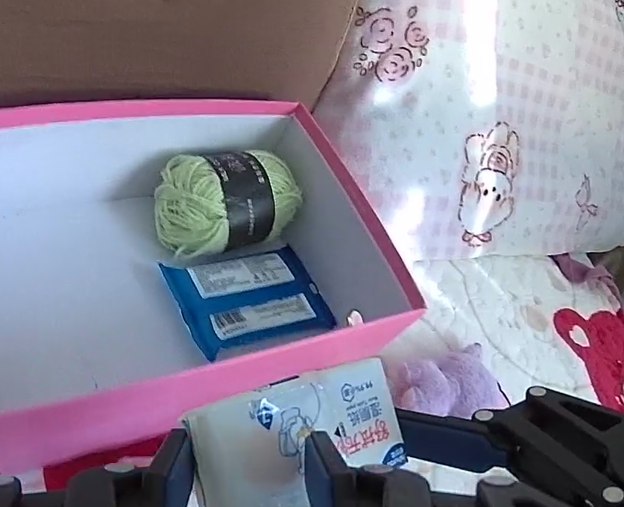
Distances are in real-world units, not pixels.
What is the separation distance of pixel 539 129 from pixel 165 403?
0.530 meters

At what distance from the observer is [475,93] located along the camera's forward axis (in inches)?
21.37

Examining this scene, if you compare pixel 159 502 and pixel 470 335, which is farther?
pixel 470 335

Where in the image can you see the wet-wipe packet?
(294, 444)

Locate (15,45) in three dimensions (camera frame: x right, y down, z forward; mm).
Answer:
(-197, -149, 325)

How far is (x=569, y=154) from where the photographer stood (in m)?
0.658

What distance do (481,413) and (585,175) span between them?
60.3cm

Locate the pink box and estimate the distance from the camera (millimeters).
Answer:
(122, 414), 273 millimeters

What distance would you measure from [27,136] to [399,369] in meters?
0.351

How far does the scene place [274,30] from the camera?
1.418 ft

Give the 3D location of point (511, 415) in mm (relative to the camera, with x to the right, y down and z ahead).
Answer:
(74, 57, 190)

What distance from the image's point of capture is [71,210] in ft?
1.365

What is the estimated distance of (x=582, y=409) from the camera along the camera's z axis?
188 millimetres

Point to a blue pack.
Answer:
[249,303]

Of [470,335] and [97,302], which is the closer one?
[97,302]

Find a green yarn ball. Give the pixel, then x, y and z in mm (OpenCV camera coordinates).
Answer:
(227,198), at (-62, -41, 410)

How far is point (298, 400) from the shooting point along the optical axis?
16.3 centimetres

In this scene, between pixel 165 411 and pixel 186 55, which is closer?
pixel 165 411

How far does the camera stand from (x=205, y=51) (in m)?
0.409

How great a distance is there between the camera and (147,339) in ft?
1.251

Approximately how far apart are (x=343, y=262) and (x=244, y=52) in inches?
7.31
